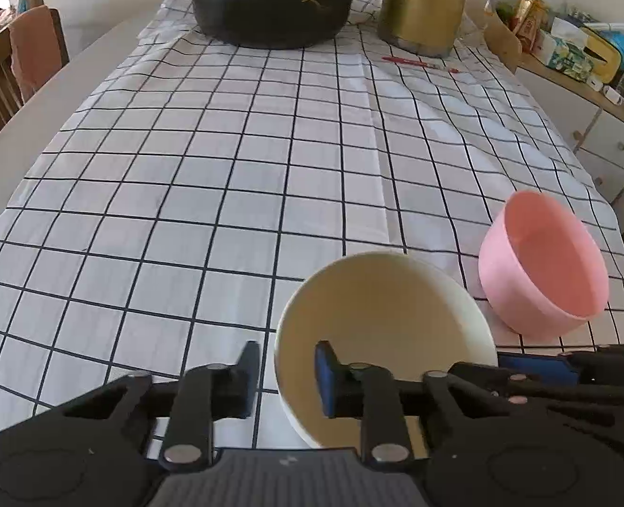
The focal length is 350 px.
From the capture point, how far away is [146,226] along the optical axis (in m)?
0.248

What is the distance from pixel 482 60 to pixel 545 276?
0.502 m

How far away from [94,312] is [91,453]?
0.185 meters

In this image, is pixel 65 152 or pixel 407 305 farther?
pixel 65 152

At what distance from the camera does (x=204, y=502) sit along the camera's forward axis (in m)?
0.044

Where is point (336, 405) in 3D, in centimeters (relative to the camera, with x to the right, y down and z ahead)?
(0.8, 4.3, 9.4)

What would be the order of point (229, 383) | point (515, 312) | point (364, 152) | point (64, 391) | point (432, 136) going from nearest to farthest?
point (229, 383), point (64, 391), point (515, 312), point (364, 152), point (432, 136)

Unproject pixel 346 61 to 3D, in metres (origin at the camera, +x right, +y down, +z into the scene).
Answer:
(0.052, -0.273, 0.448)

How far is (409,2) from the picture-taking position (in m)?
0.455

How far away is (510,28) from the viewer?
604mm

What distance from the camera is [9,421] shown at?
0.145 meters

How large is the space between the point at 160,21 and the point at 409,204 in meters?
0.546

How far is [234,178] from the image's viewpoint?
28.7 centimetres

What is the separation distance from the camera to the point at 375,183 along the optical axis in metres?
0.304

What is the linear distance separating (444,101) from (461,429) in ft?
1.491

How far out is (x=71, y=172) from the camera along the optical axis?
272 mm

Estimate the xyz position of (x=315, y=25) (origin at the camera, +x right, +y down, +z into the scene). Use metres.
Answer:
(0.010, -0.322, 0.425)

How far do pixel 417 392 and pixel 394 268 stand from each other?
105 mm

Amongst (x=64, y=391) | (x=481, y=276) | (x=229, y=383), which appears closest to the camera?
(x=229, y=383)

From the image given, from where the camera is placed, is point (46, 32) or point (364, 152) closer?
point (364, 152)

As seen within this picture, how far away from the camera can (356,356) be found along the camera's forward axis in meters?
0.186

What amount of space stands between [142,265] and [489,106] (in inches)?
19.39

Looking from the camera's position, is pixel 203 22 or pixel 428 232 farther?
pixel 203 22
